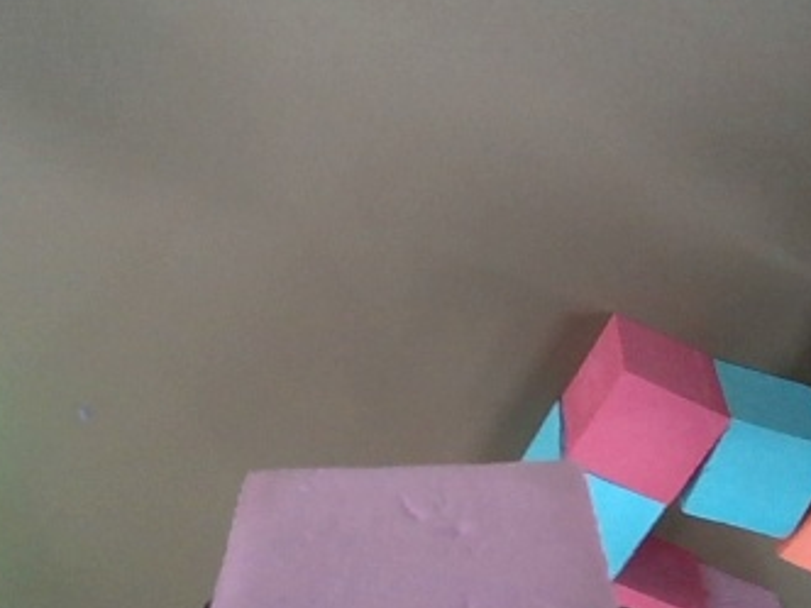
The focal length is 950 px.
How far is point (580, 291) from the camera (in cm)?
49.1
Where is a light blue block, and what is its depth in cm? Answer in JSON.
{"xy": [773, 460], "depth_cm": 46.4}
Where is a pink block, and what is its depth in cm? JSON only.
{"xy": [648, 411], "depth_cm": 45.4}
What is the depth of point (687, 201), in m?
0.465
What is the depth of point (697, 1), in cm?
42.1
